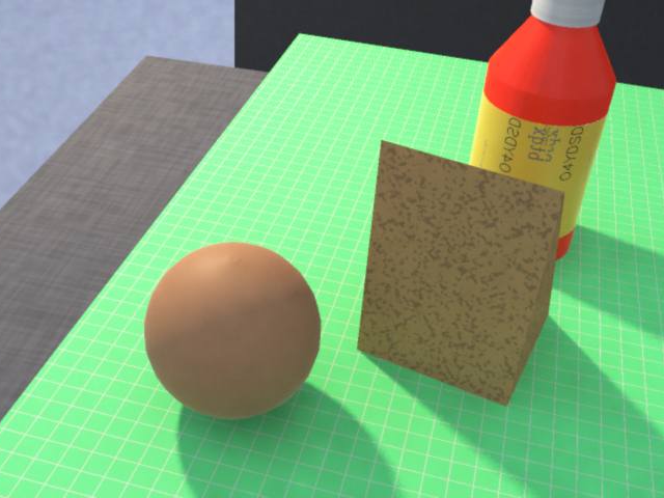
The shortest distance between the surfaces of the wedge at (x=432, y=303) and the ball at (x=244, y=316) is 2.5 cm.
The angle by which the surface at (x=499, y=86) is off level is 89°.
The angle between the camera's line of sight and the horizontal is 36°.
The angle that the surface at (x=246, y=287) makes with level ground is 23°.
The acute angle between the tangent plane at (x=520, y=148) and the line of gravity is 0°.
